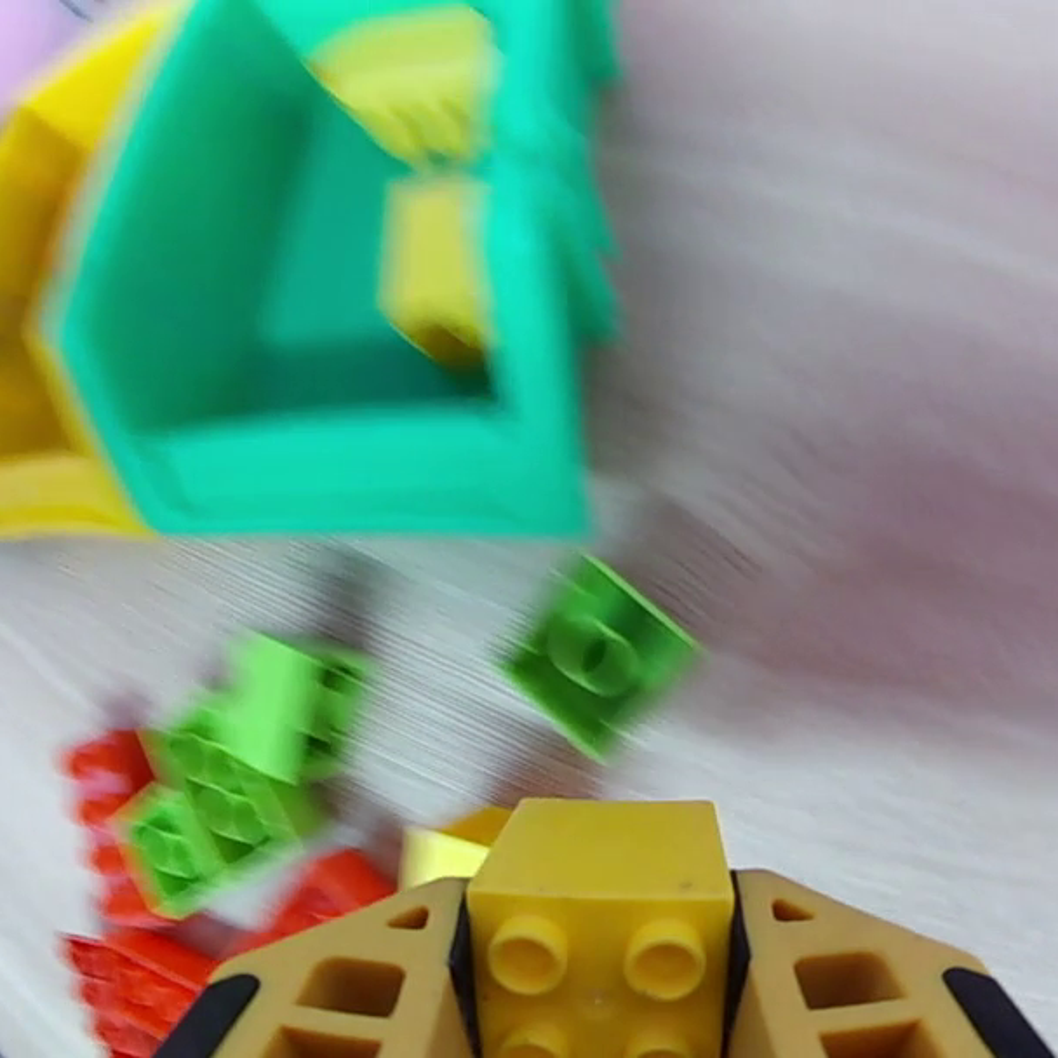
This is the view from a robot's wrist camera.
**Planning a pinch grasp on the green lego at column 602, row 651: how wide is it? Tell me briefly.**
3.1 cm, roughly.

**Could you check which is nearer to the camera, the small yellow studded plastic brick at column 599, row 902 or the green plastic bin at column 254, row 399? Answer in a sentence.**
Pretty sure it's the small yellow studded plastic brick.

**The small yellow studded plastic brick at column 599, row 902 is how far from the green lego at column 602, row 651? Tell me briefly.**
Approximately 7.8 cm.

